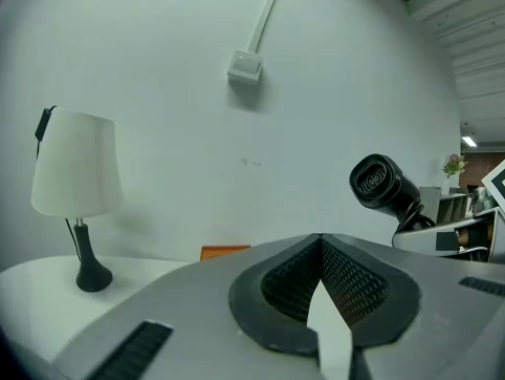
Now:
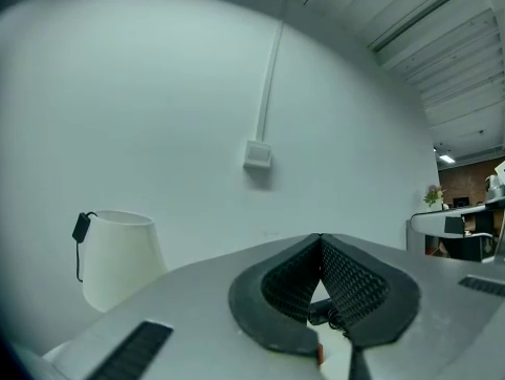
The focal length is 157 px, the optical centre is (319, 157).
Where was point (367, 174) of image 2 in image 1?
[381, 121]
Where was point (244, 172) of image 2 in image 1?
[228, 86]
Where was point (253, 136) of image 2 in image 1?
[244, 49]
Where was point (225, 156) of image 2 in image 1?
[210, 69]
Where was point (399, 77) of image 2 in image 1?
[430, 34]
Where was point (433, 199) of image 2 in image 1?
[452, 170]
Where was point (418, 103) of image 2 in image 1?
[448, 68]
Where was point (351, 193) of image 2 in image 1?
[360, 137]
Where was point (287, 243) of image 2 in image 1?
on the gripper
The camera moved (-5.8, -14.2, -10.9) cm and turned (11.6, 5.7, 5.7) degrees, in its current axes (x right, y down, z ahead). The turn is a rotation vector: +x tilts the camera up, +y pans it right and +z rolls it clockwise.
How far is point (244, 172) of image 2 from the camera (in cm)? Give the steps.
Same point in image 1: (228, 86)
Lens distortion: too large to triangulate
Estimated depth ≈ 50.5 cm
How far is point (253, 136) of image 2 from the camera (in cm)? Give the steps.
Same point in image 1: (244, 49)
Lens distortion: too large to triangulate
Estimated depth ≈ 54.7 cm
